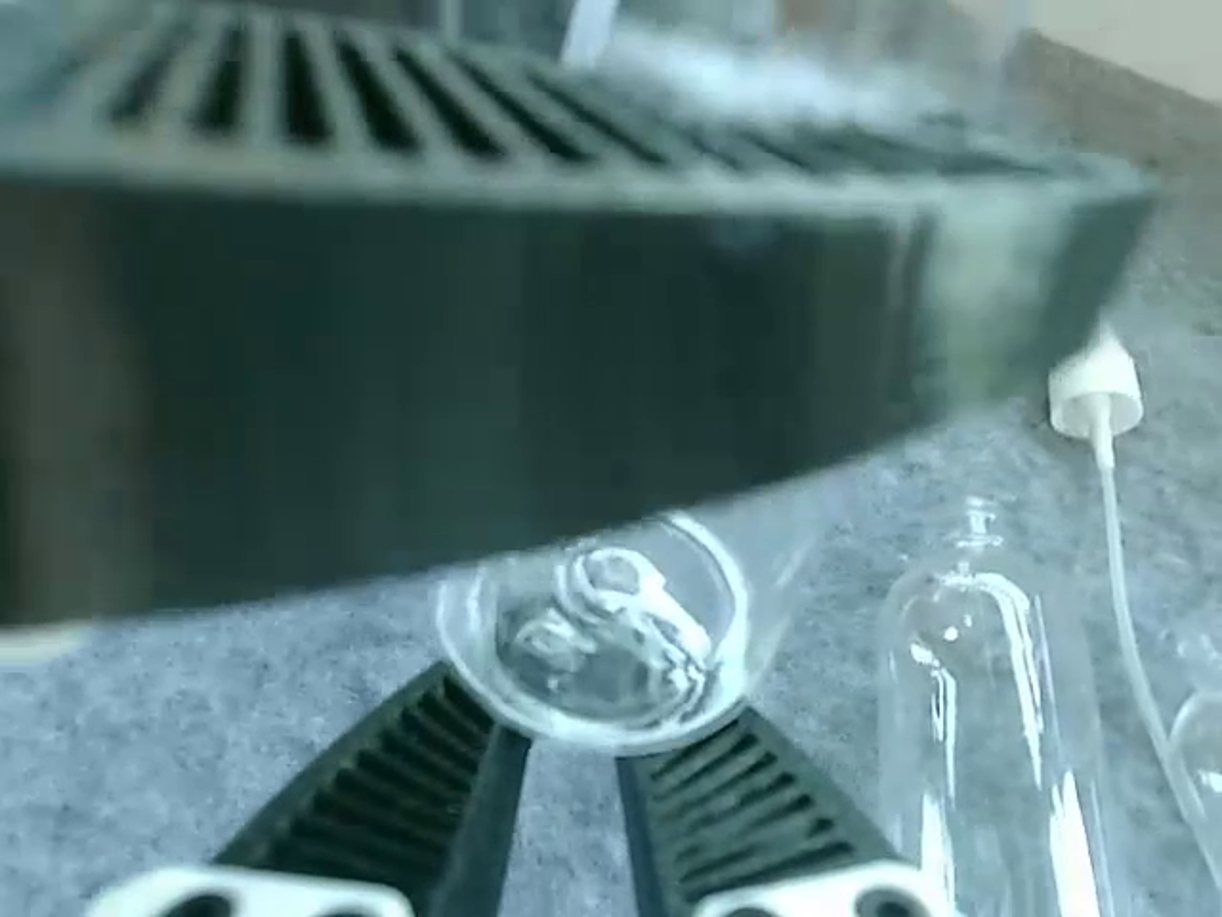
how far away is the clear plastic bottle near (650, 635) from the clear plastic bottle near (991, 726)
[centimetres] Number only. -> 12.0
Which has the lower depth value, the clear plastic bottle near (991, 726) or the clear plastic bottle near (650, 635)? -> clear plastic bottle near (650, 635)
